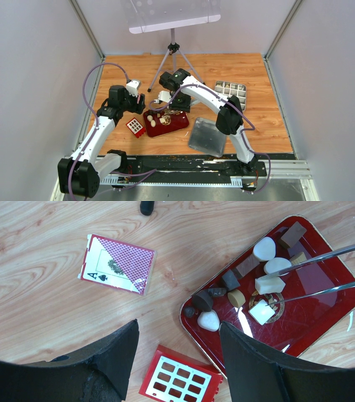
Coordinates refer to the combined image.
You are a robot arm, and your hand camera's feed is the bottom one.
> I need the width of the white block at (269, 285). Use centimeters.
2.1 centimeters
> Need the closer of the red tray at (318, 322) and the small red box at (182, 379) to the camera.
the small red box
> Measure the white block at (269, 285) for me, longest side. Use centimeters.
4.1 centimeters
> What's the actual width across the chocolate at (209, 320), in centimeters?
3.1 centimeters
